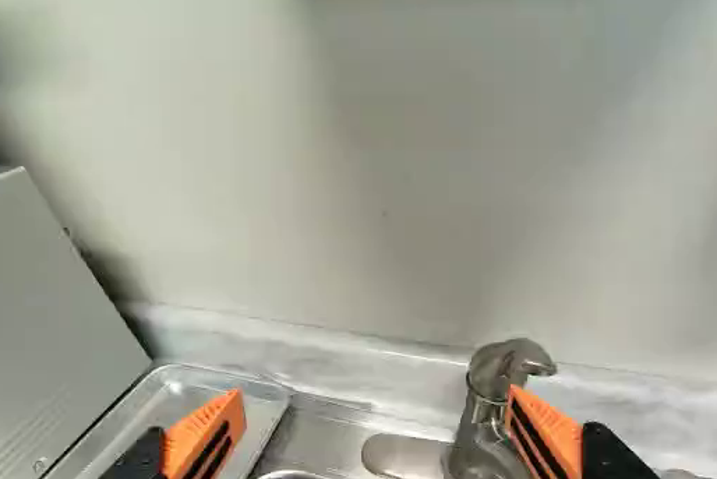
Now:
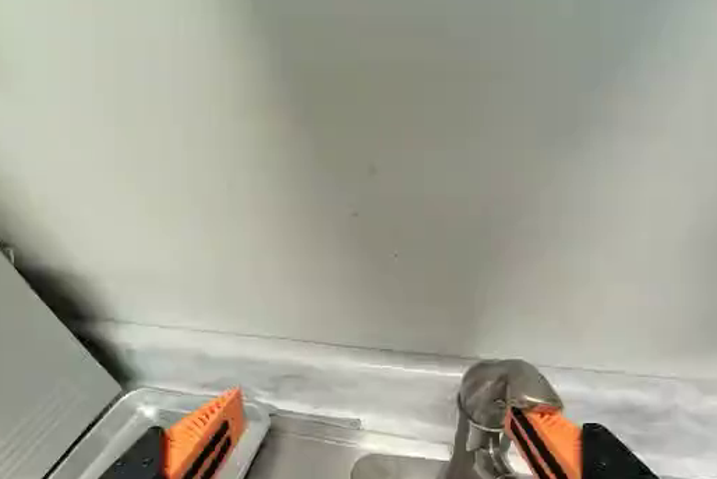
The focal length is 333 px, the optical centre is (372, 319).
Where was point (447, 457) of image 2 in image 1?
[449, 438]
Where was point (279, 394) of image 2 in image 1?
[299, 376]
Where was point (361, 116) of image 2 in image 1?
[397, 130]
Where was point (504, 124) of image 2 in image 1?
[517, 143]
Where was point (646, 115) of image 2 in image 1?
[637, 140]
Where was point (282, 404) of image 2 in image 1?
[300, 386]
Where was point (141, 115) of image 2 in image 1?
[206, 118]
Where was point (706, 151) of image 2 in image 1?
[688, 173]
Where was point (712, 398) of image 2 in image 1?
[695, 396]
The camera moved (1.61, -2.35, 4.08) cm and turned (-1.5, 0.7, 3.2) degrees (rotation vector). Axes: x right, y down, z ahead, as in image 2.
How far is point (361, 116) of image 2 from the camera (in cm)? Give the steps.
Same point in image 1: (397, 130)
Lens distortion: small
Without the rotation = (397, 130) rotated by (1.5, -0.7, -3.2) degrees = (382, 117)
Shift in x = 382 - 361 = 21 px
Pixels from centre = 382 - 372 = 10 px
Depth = (focal length · move right - pixels from centre · move ahead) / shift = (333 · 1.61 - 10 · 4.08) / 21 = (536.13 - 40.8) / 21 = 495.33 / 21 = 23.6 cm
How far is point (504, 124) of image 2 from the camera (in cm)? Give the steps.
Same point in image 1: (517, 143)
Lens distortion: small
Without the rotation = (517, 143) rotated by (1.5, -0.7, -3.2) degrees = (504, 125)
Shift in y = 125 - 124 = 1 px, too small to triangulate
Depth ≈ 22.6 cm
